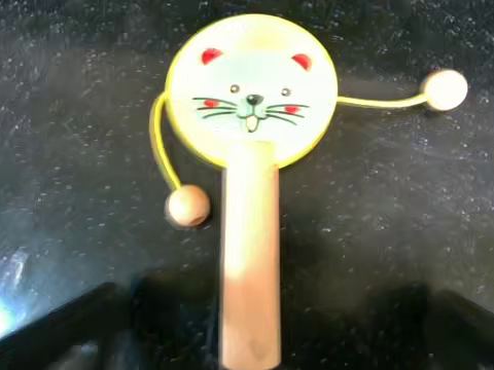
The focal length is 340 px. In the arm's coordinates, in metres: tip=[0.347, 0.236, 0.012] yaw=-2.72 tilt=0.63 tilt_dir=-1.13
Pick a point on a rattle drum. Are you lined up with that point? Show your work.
Rattle drum: at (251, 98)
Going straight down, the gripper lands at: (278, 291)
Gap right in the image ~ -0.008 m
Gap up in the image ~ 0.053 m
Image right, in the arm's axes = (cos(yaw), sin(yaw)) = (cos(-2.72), sin(-2.72)) = (-0.912, -0.409)
Image up, in the arm's axes = (-sin(yaw), cos(yaw)) = (0.409, -0.912)
Move = gap right * image right + gap up * image up = -0.008 * (-0.912, -0.409) + 0.053 * (0.409, -0.912) = (0.029, -0.045) m
Goal = tip + move = (0.347, 0.236) + (0.029, -0.045) = (0.376, 0.191) m
Distance to move = sqrt(0.029**2 + (-0.045)**2) = 0.054 m
Lined up (within 0.02 m)? 0.054 >= 0.02, so no
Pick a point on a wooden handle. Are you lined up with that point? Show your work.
Wooden handle: at (249, 272)
Going straight down, the gripper lands at: (278, 291)
Gap right in the image ~ -0.007 m
Gap up in the image ~ 0.007 m
Image right, in the arm's axes = (cos(yaw), sin(yaw)) = (cos(-2.72), sin(-2.72)) = (-0.912, -0.409)
Image up, in the arm's axes = (-sin(yaw), cos(yaw)) = (0.409, -0.912)
Move = gap right * image right + gap up * image up = -0.007 * (-0.912, -0.409) + 0.007 * (0.409, -0.912) = (0.009, -0.004) m
Goal = tip + move = (0.347, 0.236) + (0.009, -0.004) = (0.356, 0.232) m
Distance to move = sqrt(0.009**2 + (-0.004)**2) = 0.010 m
Lined up (within 0.02 m)? 0.010 < 0.02, so yes
